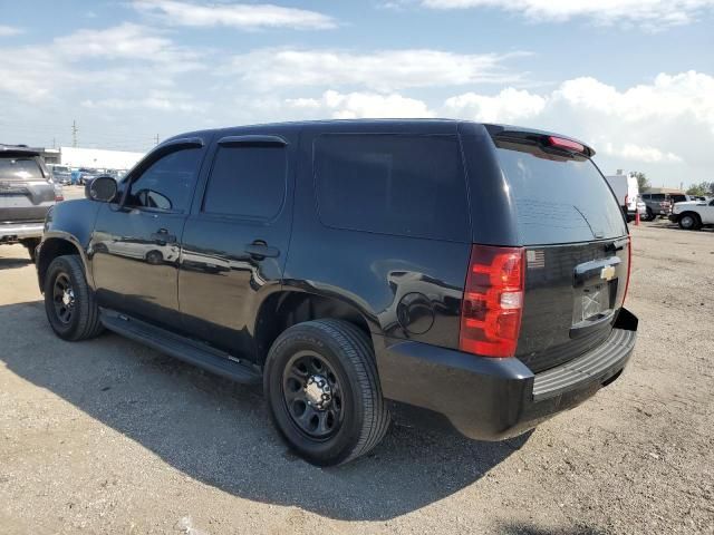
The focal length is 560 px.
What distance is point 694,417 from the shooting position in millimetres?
3975

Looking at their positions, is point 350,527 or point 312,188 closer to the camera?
point 350,527

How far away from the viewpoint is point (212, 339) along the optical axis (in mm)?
3748

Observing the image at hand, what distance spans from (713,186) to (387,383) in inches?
3446

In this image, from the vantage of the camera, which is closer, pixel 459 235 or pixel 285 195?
pixel 459 235

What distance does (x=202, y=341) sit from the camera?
384 cm

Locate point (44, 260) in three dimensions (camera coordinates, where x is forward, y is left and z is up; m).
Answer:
(5.40, 3.01, 0.07)

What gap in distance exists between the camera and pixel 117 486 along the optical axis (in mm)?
2877

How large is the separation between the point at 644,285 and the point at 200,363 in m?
7.96

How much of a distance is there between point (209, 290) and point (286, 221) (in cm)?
78

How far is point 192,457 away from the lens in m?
3.18

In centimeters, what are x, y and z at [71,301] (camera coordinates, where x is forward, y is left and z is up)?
(496, 251, -30)

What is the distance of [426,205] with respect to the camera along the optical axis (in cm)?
270

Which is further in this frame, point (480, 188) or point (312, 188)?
point (312, 188)

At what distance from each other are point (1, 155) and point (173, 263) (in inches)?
233

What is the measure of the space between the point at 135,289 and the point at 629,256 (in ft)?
11.6

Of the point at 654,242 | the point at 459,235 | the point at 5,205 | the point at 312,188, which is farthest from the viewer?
the point at 654,242

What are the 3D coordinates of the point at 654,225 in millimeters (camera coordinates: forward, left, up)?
(27906, -14766, 2078)

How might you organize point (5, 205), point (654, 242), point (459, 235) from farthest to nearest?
point (654, 242)
point (5, 205)
point (459, 235)

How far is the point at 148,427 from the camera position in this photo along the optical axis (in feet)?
11.5

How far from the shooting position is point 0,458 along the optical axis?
10.1ft

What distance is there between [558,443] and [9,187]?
815 centimetres

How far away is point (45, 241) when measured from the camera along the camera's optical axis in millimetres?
5215
